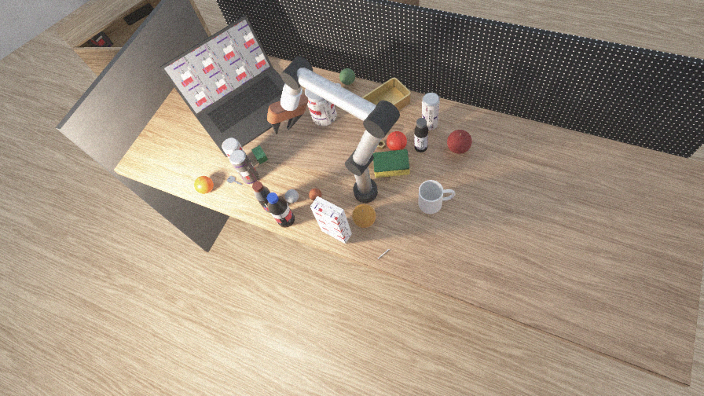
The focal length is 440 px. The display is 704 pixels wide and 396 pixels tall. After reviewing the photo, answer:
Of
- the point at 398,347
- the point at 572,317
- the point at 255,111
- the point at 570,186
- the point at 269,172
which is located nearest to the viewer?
the point at 572,317

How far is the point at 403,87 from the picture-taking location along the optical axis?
1.49 meters

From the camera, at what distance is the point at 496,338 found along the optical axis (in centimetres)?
190.0

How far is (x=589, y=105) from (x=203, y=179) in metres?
1.29

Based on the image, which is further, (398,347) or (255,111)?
(398,347)

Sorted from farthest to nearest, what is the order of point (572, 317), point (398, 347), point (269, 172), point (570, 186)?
1. point (398, 347)
2. point (269, 172)
3. point (570, 186)
4. point (572, 317)

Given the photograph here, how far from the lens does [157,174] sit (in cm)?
151.2

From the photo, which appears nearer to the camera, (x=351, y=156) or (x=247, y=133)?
(x=351, y=156)

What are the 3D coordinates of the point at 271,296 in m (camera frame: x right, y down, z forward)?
(-0.386, 0.473, 2.112)

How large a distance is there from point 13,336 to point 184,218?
3.651 feet

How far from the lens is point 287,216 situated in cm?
130.5

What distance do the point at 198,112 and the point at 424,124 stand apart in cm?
82.6

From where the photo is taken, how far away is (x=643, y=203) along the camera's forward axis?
1248 millimetres

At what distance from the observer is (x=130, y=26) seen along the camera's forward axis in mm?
2298

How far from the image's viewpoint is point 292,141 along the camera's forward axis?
1501 millimetres

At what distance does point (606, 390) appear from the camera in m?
1.76

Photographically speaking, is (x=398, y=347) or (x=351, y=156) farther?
(x=398, y=347)

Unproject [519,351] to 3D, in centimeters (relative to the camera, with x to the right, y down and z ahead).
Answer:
(71.0, 65.1, 186.4)

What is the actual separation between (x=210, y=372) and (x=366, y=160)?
1.40 metres

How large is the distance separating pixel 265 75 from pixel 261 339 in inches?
46.32

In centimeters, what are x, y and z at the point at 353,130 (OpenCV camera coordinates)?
(0.4, -23.0, 149.0)

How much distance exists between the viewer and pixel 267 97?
1.59m

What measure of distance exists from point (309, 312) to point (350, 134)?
96.1 centimetres
